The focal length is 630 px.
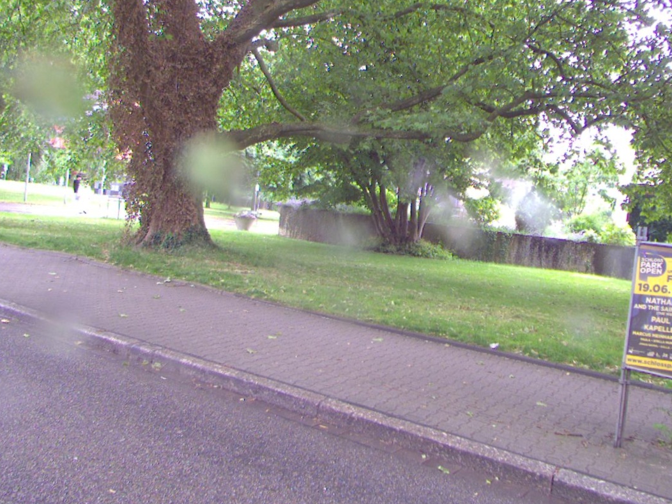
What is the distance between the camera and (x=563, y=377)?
22.1 ft

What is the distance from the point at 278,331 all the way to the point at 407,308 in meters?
2.45

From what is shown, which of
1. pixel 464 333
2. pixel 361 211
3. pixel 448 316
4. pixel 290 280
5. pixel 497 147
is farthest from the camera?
pixel 361 211

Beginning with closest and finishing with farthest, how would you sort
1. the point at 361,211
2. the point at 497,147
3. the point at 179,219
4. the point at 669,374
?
the point at 669,374
the point at 179,219
the point at 497,147
the point at 361,211

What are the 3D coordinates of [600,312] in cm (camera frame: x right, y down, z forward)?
(510, 112, 1193)

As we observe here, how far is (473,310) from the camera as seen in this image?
9.99 metres

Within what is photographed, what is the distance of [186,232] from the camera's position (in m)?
13.7

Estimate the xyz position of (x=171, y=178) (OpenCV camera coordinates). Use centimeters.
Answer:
(-346, -151, 1357)

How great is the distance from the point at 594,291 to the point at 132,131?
12116mm

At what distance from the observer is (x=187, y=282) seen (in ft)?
34.5

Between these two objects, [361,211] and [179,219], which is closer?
[179,219]

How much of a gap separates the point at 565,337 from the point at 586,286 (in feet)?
34.4

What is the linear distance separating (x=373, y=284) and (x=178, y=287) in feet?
13.6

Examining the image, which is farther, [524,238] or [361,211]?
[361,211]

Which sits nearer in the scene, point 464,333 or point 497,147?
point 464,333

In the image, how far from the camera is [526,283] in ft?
56.2

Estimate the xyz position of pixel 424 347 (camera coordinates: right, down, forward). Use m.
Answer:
(1.09, 1.12, 7.67)

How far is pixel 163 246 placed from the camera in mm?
13571

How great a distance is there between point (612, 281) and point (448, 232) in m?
7.63

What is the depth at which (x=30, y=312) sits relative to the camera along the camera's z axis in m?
7.77

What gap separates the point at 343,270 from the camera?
15.2 meters

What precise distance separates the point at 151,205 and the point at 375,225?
52.2ft

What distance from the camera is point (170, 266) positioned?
11758 millimetres
